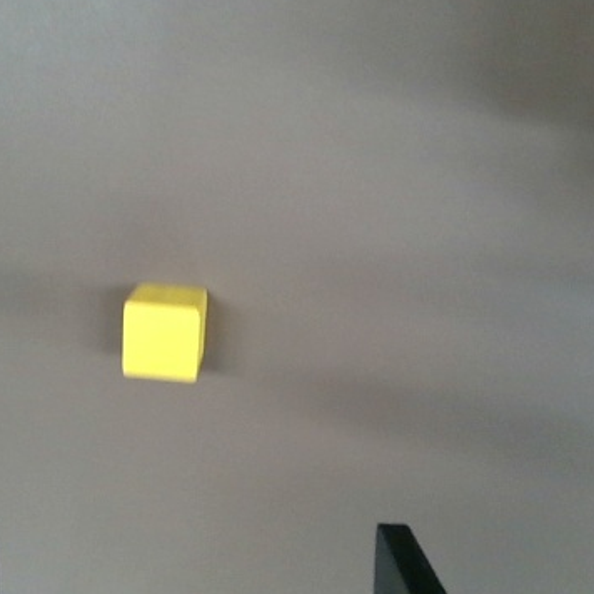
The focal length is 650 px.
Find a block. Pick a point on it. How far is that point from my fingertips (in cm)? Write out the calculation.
Where the fingertips would meet: at (191, 539), depth ≈ 16.4 cm
Block: at (166, 317), depth ≈ 41.4 cm
Ahead = object depth − fingertip depth = 41.4 − 16.4 = 25.0 cm
Right of the fingertips ≈ -3.3 cm
Down from the fingertips ≈ -5.1 cm
Straight-line distance = √(ahead² + right² + down²) = √(25.0² + (-3.3)² + (-5.1)²) = 25.7 cm
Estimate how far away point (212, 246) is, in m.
0.450
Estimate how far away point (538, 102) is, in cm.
41.0
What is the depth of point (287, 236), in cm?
44.5
